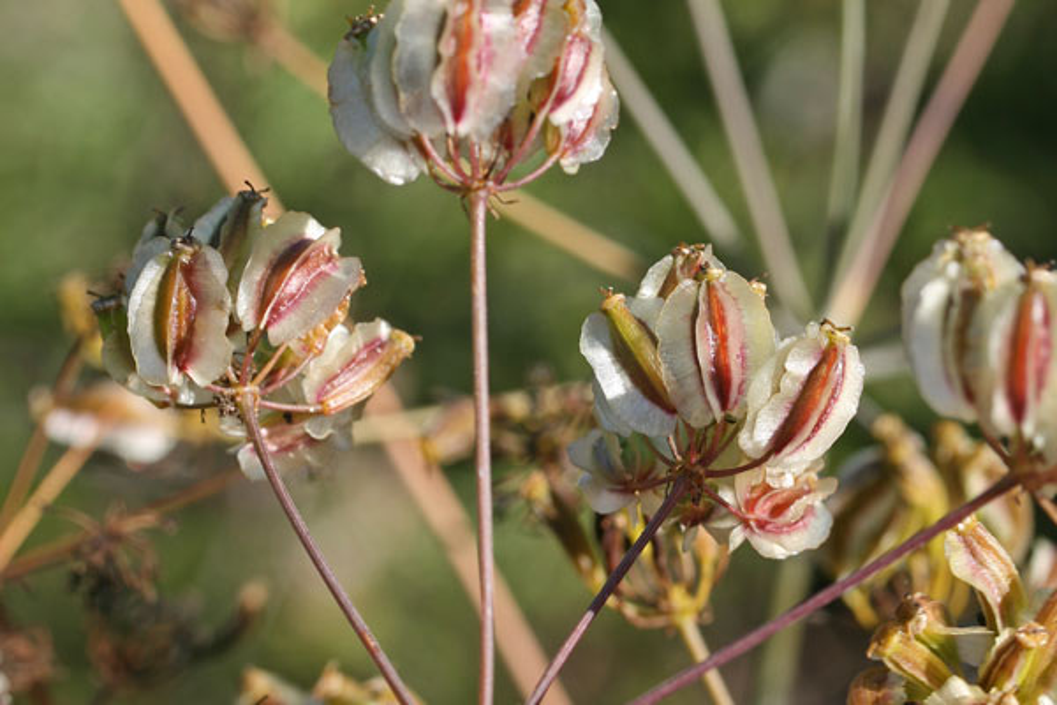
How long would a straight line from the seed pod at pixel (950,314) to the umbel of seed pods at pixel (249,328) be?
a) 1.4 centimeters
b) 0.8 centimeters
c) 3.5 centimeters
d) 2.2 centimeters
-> c) 3.5 centimeters
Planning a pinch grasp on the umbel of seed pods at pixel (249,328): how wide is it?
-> 1.4 centimeters
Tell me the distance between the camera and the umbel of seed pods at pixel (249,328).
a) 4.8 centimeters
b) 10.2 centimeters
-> b) 10.2 centimeters
